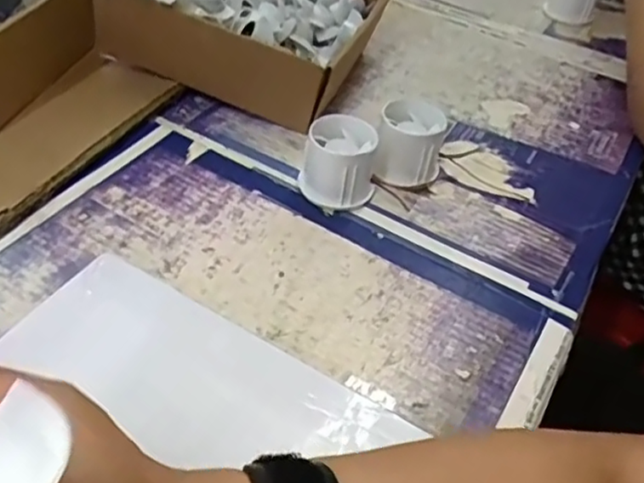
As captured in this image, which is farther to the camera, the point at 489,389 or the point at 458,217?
the point at 458,217

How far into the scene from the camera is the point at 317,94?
1.699 ft

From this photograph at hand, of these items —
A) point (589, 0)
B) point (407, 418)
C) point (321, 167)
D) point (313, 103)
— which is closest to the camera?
point (407, 418)

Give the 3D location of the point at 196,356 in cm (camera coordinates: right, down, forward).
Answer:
(-7.4, 6.9, 38.3)

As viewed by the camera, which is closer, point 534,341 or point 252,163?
point 534,341

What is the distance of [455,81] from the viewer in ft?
2.093

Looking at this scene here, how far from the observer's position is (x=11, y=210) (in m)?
0.439

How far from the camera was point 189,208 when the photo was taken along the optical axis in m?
0.474

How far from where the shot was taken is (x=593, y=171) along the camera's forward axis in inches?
21.86

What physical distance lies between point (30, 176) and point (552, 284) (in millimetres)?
379

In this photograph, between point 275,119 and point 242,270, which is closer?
point 242,270

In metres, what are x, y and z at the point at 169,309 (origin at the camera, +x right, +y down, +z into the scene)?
(-0.096, 0.043, 0.405)

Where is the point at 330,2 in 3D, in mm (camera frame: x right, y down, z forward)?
(8, -229, 618)

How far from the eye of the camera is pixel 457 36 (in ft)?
2.330

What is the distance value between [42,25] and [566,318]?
447 mm

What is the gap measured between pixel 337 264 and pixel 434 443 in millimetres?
177

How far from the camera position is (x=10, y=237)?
1.430ft

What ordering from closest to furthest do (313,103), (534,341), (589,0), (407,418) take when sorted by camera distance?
(407,418) → (534,341) → (313,103) → (589,0)

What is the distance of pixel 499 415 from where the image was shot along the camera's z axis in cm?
38.0

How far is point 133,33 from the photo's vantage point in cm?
53.4

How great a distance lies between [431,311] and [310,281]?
8.4 cm

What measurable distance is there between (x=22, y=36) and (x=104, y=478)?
1.271 feet

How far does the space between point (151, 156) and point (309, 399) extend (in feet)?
0.805
